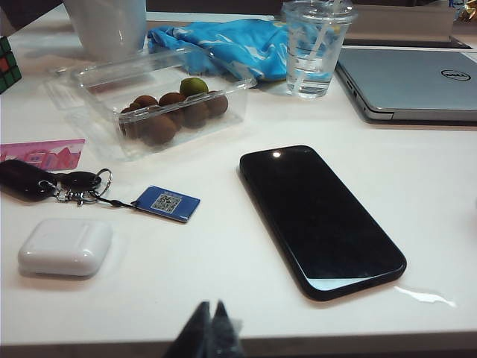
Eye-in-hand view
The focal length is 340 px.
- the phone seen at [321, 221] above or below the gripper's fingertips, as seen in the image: above
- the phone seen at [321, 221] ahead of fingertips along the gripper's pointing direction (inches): 6.3
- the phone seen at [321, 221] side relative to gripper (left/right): right
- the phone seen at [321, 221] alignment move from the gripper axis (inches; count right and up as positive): 2.7, -3.2
